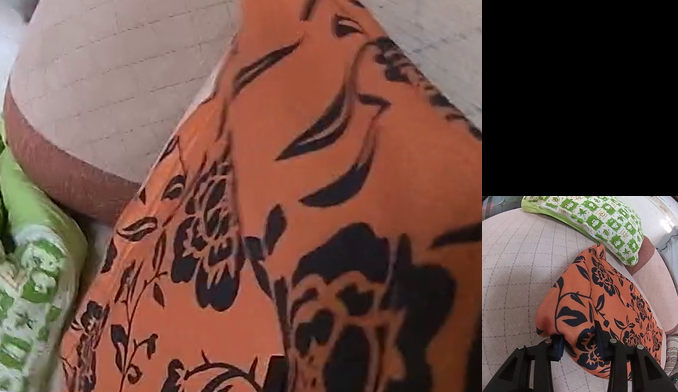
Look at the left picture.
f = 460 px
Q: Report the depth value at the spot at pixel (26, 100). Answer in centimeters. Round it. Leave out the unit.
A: 49
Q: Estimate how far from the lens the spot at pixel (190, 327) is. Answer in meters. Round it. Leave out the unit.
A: 0.18
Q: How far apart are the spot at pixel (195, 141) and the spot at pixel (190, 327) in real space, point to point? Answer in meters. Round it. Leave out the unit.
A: 0.11
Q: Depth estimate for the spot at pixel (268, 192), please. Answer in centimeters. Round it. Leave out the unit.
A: 13
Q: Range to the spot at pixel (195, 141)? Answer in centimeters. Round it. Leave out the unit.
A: 25
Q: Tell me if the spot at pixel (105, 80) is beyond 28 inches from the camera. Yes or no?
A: no
